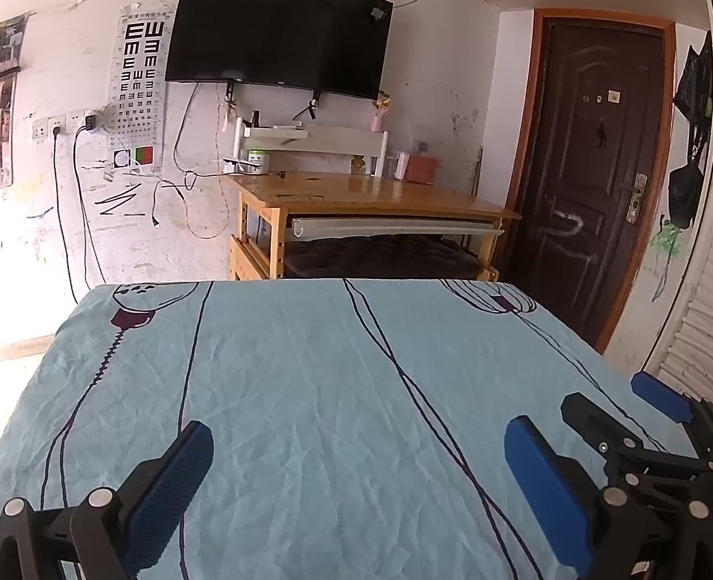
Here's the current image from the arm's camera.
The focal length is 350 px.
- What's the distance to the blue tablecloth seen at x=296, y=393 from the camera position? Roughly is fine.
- 9 inches
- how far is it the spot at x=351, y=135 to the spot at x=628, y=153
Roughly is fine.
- 56 inches
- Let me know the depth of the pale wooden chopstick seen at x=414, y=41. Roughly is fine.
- Not in frame
